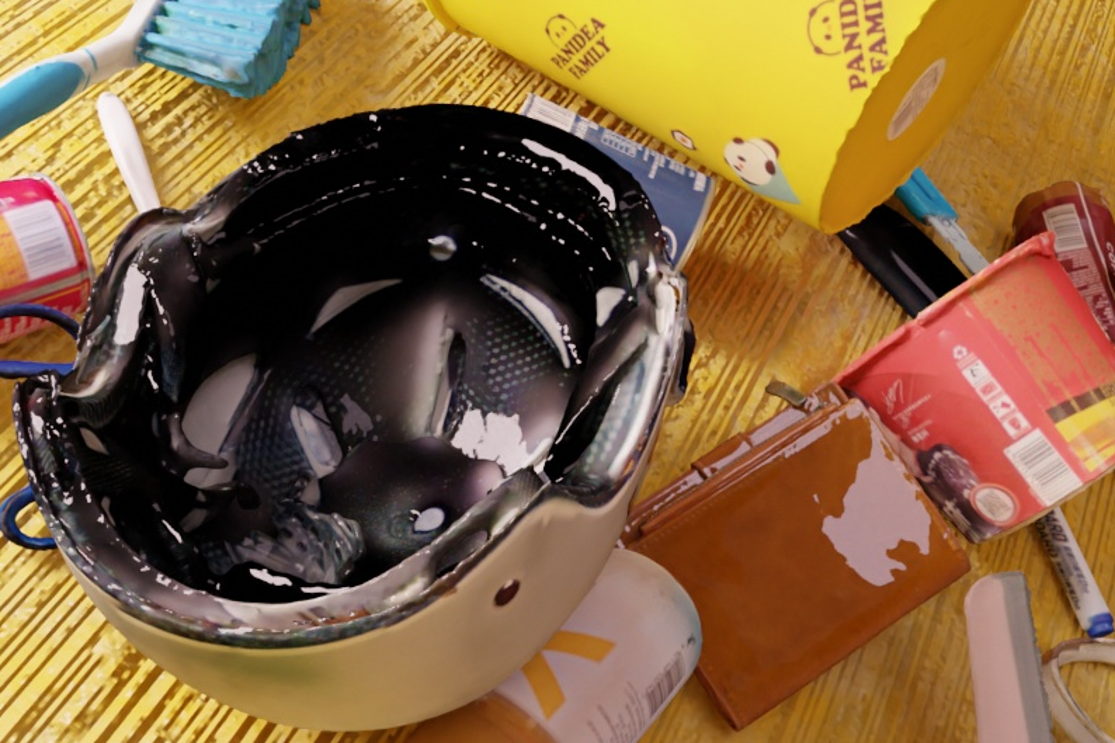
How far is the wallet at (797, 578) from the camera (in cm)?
57.6
